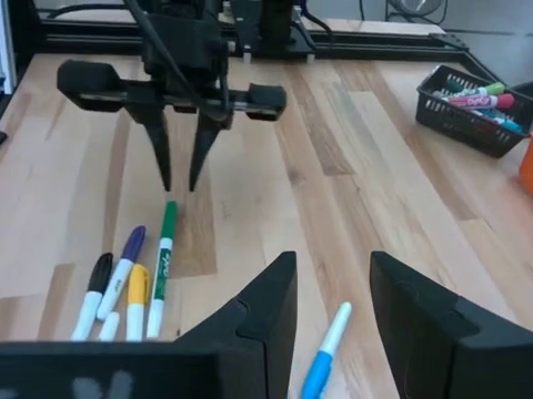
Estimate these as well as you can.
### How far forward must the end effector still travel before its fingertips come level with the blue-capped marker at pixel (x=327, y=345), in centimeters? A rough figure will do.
13 centimeters

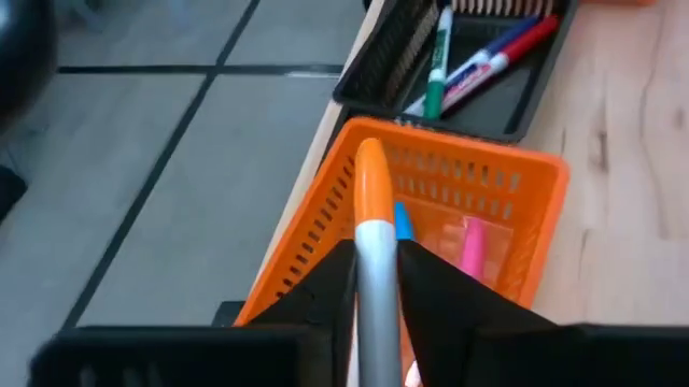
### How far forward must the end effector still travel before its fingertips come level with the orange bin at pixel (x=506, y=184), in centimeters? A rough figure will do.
7 centimeters

